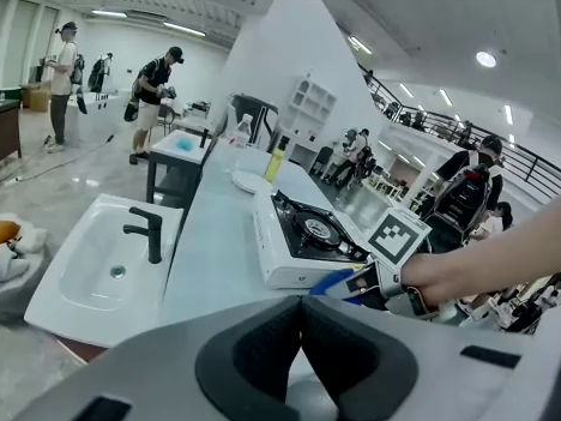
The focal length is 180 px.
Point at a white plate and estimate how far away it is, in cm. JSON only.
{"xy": [248, 181], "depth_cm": 62.9}
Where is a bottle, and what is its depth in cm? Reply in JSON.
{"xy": [278, 154], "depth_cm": 70.0}
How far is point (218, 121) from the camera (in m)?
2.471
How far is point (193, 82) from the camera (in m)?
4.001
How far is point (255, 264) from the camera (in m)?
0.357
